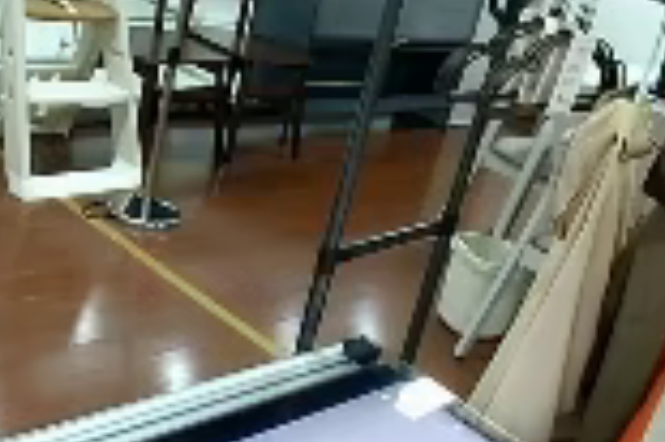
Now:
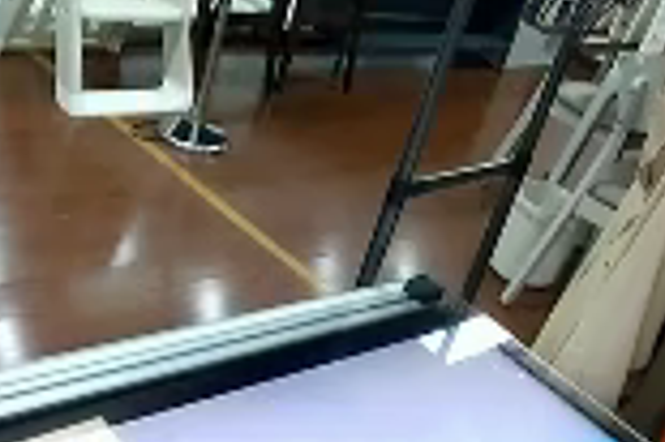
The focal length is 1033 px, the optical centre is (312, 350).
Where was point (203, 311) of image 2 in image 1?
[161, 383]
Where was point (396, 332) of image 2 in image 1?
[338, 393]
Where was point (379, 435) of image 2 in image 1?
out of view
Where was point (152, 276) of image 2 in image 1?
[110, 353]
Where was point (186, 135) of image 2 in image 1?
[138, 211]
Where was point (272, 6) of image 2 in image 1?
[216, 81]
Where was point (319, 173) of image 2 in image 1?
[271, 241]
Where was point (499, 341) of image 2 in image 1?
[436, 395]
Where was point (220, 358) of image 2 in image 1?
[162, 431]
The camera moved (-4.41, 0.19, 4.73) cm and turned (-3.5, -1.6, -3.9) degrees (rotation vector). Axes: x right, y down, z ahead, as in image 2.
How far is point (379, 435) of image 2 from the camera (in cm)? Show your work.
In image 1: out of view, so can't triangulate
Depth by eye: about 116.4 cm
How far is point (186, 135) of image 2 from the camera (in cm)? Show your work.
In image 1: (138, 211)
Lens distortion: small
Without the rotation = (138, 211) rotated by (3.5, 1.6, 3.9) degrees = (178, 136)
Disparity in x = 178 - 186 = -8 px, too small to triangulate
Depth by eye: about 452.3 cm
